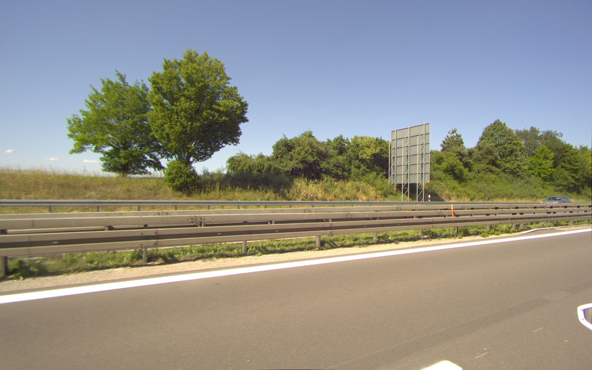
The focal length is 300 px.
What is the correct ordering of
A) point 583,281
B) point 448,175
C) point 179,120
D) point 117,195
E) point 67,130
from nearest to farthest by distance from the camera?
point 583,281
point 117,195
point 179,120
point 67,130
point 448,175

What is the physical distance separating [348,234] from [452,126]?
47979mm

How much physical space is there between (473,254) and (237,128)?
2015 cm

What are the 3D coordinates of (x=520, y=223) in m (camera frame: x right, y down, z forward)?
(9.70, 1.51, 13.28)

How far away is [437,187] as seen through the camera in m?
38.7

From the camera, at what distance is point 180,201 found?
61.3ft

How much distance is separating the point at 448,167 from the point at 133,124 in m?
41.3

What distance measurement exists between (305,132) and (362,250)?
25.0m

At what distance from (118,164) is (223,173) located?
928cm

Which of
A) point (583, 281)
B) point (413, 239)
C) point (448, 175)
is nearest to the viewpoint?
point (583, 281)

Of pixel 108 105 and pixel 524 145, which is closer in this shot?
pixel 108 105

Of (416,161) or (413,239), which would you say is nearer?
(413,239)

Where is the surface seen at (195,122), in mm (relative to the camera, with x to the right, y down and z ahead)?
(-7231, -4352, 21314)

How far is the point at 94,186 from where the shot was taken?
65.2ft

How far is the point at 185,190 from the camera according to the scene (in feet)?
72.0

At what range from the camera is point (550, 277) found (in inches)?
210

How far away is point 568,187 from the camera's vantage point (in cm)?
6354

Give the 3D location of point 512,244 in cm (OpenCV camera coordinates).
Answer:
(606, 157, 858)

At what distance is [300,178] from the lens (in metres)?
27.8

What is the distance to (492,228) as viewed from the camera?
38.8 ft

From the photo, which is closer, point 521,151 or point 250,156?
point 250,156

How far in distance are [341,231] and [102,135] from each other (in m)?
26.0

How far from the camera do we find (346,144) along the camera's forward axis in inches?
1565
